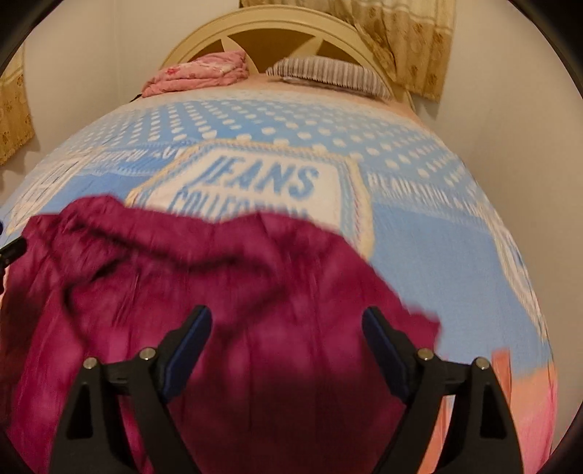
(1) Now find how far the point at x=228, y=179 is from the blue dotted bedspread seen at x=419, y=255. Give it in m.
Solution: 0.26
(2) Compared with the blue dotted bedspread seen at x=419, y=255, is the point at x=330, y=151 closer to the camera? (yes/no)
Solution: No
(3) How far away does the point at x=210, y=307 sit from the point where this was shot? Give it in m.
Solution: 0.15
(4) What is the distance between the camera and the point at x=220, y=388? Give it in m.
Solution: 0.11
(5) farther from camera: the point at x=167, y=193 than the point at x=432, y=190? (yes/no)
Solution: No
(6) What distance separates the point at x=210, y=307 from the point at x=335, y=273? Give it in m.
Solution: 0.10
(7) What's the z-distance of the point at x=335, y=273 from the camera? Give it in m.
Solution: 0.17
